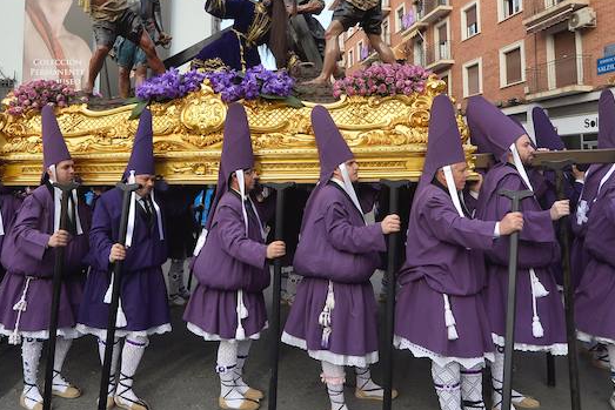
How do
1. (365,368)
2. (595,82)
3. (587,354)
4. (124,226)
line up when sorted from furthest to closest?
1. (595,82)
2. (587,354)
3. (365,368)
4. (124,226)

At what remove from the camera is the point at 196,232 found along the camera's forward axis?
7.39 metres

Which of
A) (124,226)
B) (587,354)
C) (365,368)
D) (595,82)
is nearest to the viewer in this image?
(124,226)

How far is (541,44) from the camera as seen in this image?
64.0ft

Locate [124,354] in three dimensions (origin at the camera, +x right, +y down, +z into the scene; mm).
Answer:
(-1446, 1159, 4077)

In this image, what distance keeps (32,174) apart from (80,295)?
1.44m

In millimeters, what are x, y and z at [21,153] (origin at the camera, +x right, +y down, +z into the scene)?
(-2834, -505, 4837)

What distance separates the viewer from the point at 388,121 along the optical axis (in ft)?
15.3

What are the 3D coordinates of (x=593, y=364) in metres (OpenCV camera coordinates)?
(2.61, 1.45, 5.42)

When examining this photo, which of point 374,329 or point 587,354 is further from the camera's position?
point 587,354

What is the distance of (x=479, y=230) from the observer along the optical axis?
3.40 m

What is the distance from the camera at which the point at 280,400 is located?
4342 mm

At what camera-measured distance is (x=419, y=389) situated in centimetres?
465

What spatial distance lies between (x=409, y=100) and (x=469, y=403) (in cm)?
243

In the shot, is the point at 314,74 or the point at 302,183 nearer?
the point at 302,183

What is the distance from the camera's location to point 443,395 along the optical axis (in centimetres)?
379

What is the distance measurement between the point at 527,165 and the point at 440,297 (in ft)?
4.36

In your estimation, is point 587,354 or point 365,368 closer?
point 365,368

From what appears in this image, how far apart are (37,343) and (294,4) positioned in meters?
4.62

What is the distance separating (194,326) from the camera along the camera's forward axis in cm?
397

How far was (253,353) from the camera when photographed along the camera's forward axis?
17.7ft

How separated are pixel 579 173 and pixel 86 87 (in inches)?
227

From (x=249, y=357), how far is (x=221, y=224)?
1.97 metres
